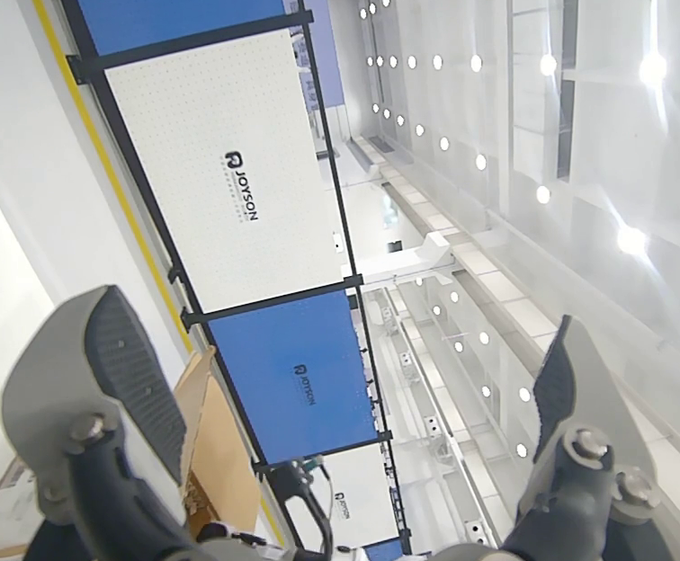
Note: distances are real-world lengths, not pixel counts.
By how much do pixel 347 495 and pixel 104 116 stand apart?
3599 millimetres

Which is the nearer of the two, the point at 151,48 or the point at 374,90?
the point at 151,48

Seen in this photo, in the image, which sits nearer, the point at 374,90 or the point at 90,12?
the point at 90,12

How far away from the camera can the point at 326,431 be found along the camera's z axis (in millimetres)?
3586

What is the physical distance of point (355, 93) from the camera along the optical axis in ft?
25.812

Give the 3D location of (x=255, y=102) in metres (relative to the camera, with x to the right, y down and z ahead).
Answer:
(-0.475, -1.002, 2.439)

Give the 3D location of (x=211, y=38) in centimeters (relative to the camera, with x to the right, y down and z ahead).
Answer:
(-67.2, -127.0, 227.0)

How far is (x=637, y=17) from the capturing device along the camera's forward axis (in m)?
3.263

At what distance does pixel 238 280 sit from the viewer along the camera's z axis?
2897 millimetres

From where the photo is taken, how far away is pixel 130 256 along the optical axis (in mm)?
2435

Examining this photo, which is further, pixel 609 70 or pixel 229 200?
pixel 609 70

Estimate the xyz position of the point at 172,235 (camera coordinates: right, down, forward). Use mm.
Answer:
(-1055, -287, 2716)

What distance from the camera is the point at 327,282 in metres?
2.989

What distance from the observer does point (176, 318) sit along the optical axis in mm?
2862

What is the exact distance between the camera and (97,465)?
0.067 metres

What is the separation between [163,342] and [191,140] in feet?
3.950

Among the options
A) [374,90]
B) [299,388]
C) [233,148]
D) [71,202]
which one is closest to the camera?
[71,202]

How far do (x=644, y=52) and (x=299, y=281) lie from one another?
10.627 feet

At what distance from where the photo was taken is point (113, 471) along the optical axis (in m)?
0.068

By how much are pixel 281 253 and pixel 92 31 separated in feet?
5.139

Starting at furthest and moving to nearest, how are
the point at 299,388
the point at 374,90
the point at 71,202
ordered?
the point at 374,90, the point at 299,388, the point at 71,202

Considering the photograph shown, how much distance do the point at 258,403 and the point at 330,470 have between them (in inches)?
40.54

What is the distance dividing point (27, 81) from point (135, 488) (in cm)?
236.9
